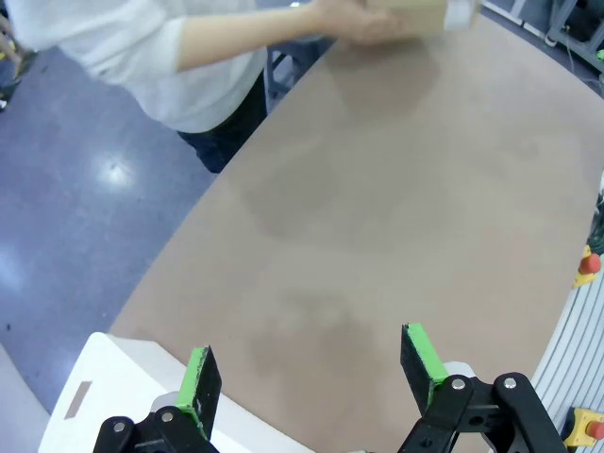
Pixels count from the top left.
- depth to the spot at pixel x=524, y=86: 544mm
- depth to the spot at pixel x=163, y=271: 504mm
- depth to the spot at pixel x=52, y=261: 1516mm
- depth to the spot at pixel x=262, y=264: 500mm
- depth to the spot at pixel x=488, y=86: 546mm
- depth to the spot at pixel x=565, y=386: 514mm
